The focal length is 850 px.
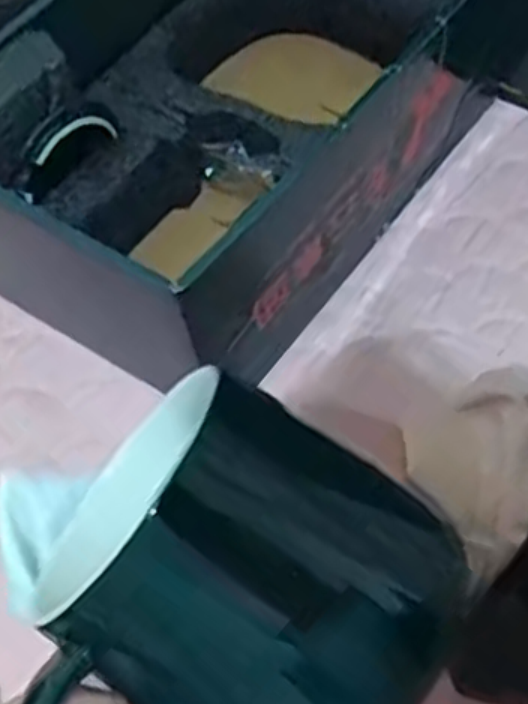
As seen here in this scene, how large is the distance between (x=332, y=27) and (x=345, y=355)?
0.692ft

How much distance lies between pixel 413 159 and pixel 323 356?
0.375 ft

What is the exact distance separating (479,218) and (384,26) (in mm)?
127

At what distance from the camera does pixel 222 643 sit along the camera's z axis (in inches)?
7.91

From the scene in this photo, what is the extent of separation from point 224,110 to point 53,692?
337mm

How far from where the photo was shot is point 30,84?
0.421 metres

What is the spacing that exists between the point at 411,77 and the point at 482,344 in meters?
0.130

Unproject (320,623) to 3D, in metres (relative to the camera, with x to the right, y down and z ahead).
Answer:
(0.014, 0.068, 0.208)

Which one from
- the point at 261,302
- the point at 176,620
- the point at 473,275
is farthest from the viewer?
the point at 473,275

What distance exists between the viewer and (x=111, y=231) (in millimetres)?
442

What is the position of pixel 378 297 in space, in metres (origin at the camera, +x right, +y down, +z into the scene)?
(0.060, -0.027, 0.443)

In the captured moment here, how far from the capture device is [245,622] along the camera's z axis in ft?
0.666

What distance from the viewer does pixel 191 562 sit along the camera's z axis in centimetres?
20.1

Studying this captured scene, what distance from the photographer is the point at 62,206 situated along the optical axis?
43.9cm

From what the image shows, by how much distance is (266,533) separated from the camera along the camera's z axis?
20.6 centimetres

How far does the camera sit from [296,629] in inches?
8.12

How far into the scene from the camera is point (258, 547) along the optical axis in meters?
0.205

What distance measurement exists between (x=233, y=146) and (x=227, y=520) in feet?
0.987

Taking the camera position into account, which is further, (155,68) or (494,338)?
(155,68)

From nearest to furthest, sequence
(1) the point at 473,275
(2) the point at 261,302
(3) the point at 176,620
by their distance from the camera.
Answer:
(3) the point at 176,620, (2) the point at 261,302, (1) the point at 473,275

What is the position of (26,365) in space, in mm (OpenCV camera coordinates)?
(-119, 8, 442)

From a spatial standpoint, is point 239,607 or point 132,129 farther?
point 132,129
